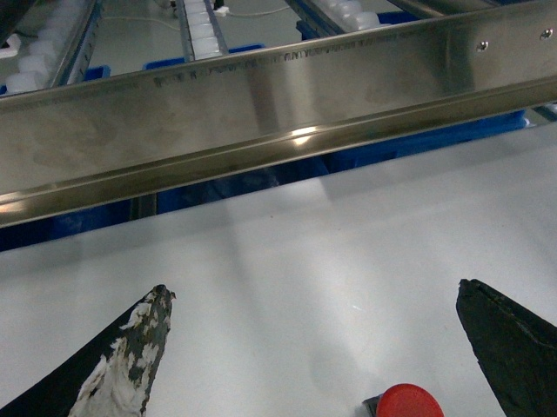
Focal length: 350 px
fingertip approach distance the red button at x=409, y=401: 4.1 cm
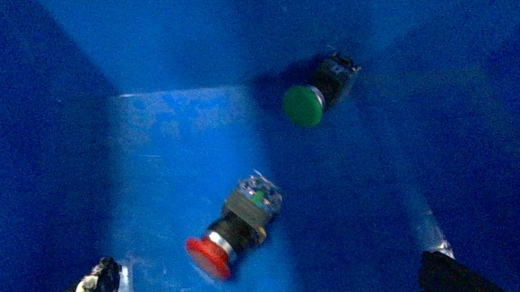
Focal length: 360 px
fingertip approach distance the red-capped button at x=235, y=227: 11.7 cm
